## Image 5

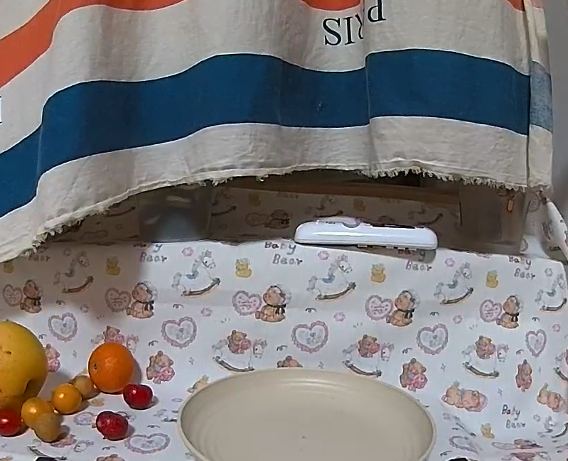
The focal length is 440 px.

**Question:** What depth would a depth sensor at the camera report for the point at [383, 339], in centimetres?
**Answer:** 42.8

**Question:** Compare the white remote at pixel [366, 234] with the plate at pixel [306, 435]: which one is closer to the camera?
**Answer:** plate

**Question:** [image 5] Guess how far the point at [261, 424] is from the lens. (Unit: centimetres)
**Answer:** 32.8

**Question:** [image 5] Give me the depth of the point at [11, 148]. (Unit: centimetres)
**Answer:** 36.4

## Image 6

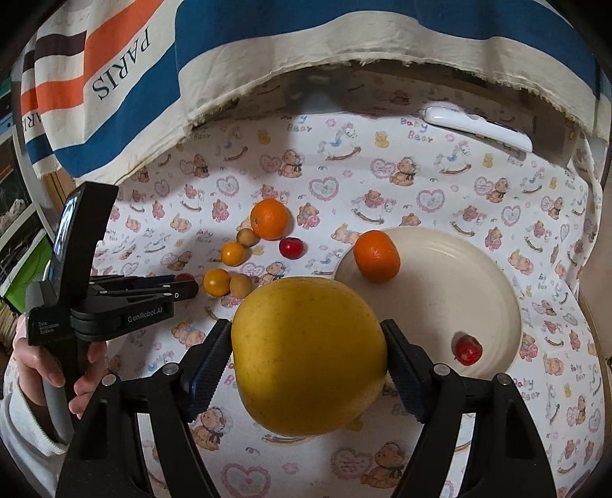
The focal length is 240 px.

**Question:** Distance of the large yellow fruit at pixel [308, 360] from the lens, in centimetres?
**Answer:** 7.7

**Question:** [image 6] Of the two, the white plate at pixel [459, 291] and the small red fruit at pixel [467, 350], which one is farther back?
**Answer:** white plate

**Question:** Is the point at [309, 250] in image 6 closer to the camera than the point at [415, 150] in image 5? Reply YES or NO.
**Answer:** YES.

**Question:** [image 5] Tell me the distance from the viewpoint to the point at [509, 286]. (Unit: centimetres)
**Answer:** 43.3

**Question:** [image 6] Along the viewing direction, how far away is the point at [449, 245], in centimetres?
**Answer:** 23.7

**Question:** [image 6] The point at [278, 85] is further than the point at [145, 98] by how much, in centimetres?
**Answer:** 12.0

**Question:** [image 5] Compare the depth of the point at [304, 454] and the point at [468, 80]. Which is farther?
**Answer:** point at [468, 80]

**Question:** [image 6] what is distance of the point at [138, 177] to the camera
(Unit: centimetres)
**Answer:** 31.2

